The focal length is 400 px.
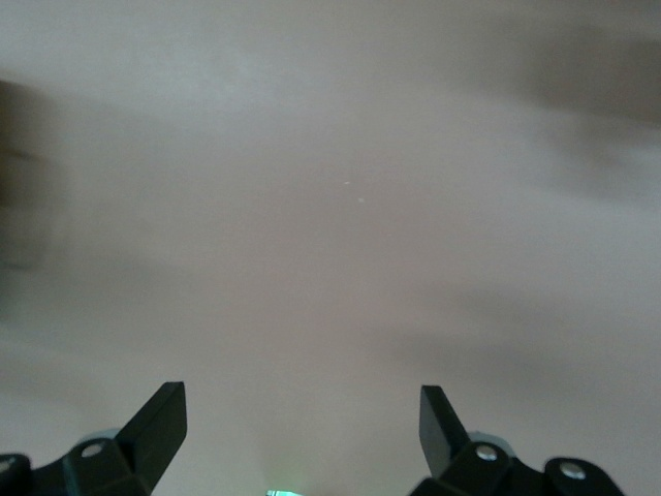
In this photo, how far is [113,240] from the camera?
58.6cm

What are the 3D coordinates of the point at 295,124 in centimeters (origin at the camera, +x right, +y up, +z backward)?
(-4.9, 16.6, -53.1)

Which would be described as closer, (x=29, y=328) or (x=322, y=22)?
(x=322, y=22)

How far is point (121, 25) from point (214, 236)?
0.30m

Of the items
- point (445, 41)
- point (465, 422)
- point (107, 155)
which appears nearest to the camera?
point (445, 41)

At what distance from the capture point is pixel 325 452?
0.64 meters

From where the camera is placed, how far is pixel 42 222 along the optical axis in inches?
23.15

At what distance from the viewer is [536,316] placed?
22.13 inches

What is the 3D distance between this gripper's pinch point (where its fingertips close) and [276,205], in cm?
41.6

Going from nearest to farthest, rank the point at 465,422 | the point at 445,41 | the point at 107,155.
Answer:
the point at 445,41
the point at 107,155
the point at 465,422

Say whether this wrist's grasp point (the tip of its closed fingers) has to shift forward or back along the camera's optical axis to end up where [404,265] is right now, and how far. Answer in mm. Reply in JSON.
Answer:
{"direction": "forward", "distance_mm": 397}

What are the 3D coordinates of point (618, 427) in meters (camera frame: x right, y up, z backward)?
(0.423, -0.264, -0.587)

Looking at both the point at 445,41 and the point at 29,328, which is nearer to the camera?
the point at 445,41

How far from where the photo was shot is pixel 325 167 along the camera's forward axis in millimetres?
540

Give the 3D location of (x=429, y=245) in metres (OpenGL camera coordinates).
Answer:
(0.133, 0.006, -0.552)

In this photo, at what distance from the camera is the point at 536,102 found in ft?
1.65

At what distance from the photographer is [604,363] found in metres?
0.57

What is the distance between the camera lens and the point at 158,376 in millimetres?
629

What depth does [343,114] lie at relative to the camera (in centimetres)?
52.4

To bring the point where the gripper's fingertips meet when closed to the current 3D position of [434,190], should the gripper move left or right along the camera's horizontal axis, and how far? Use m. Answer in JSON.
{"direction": "right", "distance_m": 0.146}

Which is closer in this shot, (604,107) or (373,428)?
(604,107)

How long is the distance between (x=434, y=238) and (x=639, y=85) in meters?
0.31

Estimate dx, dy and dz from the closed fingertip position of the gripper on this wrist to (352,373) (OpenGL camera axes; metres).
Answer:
(0.040, -0.127, -0.438)

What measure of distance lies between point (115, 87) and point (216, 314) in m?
0.35

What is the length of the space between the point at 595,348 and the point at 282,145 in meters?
0.53

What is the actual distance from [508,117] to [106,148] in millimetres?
546
